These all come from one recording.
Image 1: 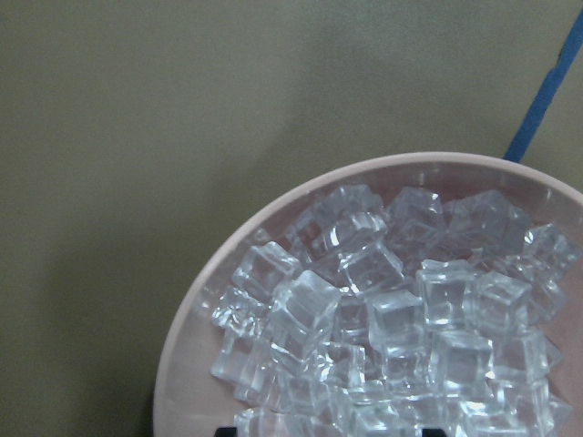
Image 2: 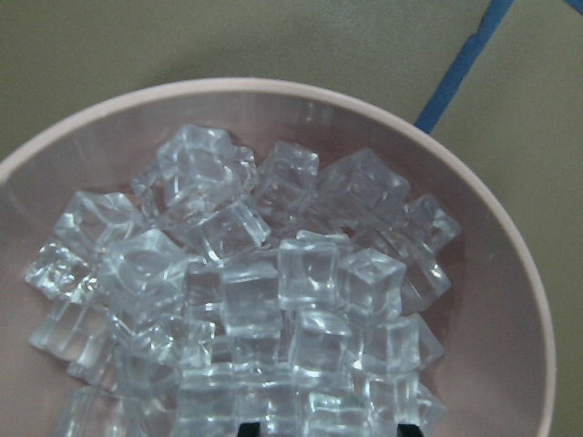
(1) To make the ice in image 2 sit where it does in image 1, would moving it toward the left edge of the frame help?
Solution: No
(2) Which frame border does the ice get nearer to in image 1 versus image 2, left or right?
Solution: Right
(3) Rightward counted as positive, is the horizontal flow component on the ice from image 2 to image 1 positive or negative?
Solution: Positive
